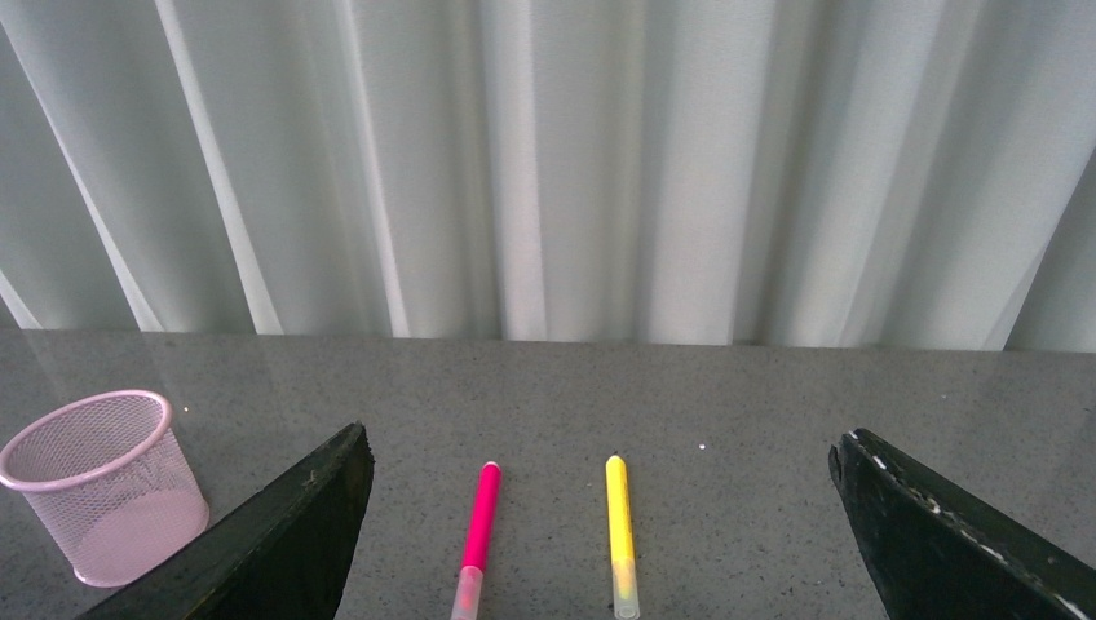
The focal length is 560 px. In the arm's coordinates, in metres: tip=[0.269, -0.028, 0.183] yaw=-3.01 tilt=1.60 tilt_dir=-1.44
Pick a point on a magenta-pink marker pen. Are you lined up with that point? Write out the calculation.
Magenta-pink marker pen: at (476, 530)
Going straight down, the gripper lands: below the image
Error right in the image ≈ -0.069 m
Error up in the image ≈ 0.206 m
Image right, in the arm's axes = (cos(yaw), sin(yaw)) = (cos(-3.01), sin(-3.01)) = (-0.991, -0.131)
Image up, in the arm's axes = (-sin(yaw), cos(yaw)) = (0.131, -0.991)
Move = error right × image right + error up × image up = -0.069 × (-0.991, -0.131) + 0.206 × (0.131, -0.991) = (0.095, -0.195) m
Target = tip + move = (0.269, -0.028) + (0.095, -0.195) = (0.364, -0.223) m
Distance to move = √(0.095² + (-0.195)²) = 0.217 m
Lined up (within 0.02 m)? 0.217 ≥ 0.02, so no
